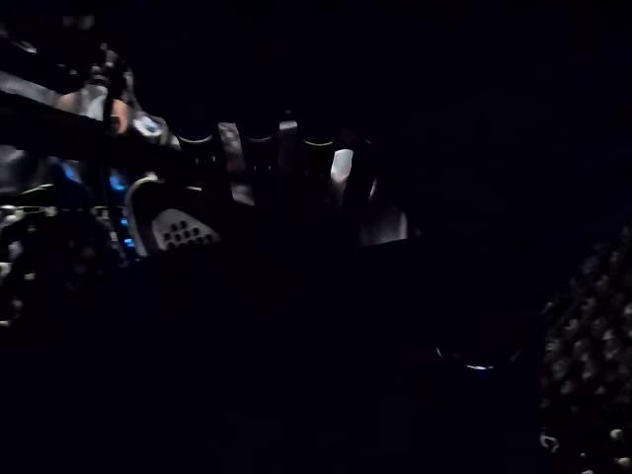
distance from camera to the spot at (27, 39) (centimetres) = 6.2
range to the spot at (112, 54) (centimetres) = 7.5
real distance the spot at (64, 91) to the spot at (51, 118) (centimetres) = 0.8
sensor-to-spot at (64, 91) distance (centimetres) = 7.6
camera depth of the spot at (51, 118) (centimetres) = 7.4
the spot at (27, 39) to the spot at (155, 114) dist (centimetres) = 2.8
